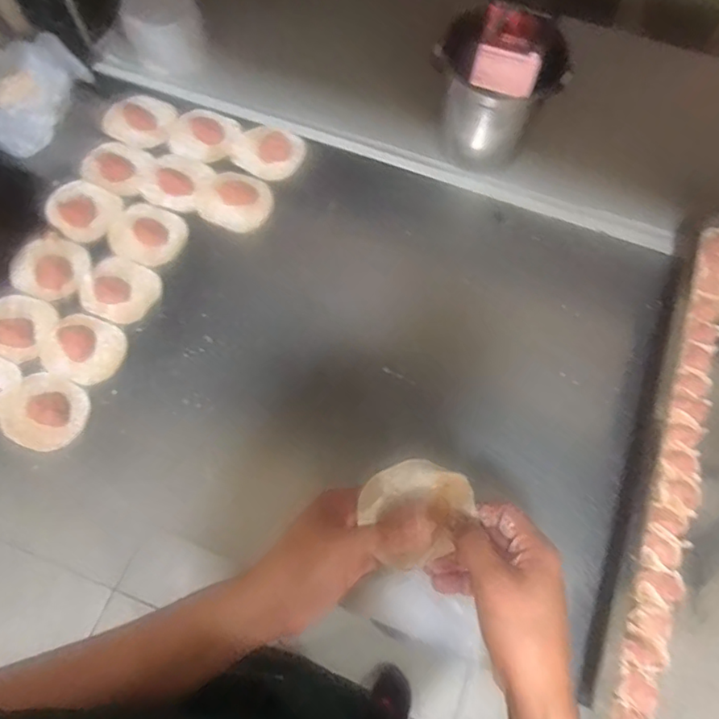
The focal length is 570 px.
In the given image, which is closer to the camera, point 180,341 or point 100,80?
point 180,341

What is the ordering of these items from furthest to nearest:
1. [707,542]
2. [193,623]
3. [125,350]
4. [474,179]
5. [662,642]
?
[707,542] > [474,179] > [125,350] > [662,642] > [193,623]

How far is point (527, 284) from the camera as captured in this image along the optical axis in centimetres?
63.2

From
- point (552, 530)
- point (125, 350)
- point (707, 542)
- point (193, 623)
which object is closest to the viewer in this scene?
point (193, 623)

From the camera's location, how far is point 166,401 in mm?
579

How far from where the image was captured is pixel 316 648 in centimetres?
119.1

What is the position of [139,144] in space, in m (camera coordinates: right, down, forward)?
(-0.267, -0.260, 0.687)

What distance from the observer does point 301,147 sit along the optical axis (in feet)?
2.270

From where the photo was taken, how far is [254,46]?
31.11 inches

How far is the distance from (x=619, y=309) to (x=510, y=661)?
0.424m

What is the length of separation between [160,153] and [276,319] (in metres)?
0.263

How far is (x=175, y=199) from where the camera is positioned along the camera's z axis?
0.666 metres

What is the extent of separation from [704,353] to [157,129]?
26.27 inches

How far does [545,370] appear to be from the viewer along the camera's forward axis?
0.602 meters

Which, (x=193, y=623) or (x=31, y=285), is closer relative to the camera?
(x=193, y=623)

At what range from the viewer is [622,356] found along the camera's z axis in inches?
23.93

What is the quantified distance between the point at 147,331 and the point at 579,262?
48.5 centimetres

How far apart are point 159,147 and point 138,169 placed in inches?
1.51

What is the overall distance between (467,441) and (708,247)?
0.332m

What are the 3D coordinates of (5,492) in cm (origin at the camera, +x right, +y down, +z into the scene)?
(-83.3, 31.2, 133.6)

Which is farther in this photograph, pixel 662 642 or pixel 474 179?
pixel 474 179

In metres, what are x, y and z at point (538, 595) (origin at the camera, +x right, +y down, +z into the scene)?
(0.109, 0.144, 0.347)

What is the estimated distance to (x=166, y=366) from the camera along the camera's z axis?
0.593 metres
